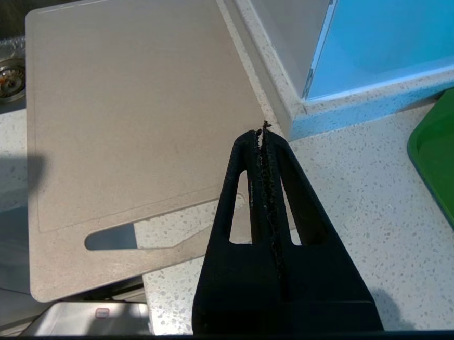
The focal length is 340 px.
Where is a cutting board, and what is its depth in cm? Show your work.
Location: (144, 105)
Opposite edges: (32, 157), (261, 112)
Size in the image = √((261 - 32)² + (157 - 112)²) = 233 px
Physical size ≈ 24.4 cm
Depth = focal length × physical size / size in the image = 340 × 24.4 / 233 = 35.6 cm
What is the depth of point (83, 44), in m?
0.414
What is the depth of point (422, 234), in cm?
30.5
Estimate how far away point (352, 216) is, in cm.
31.4
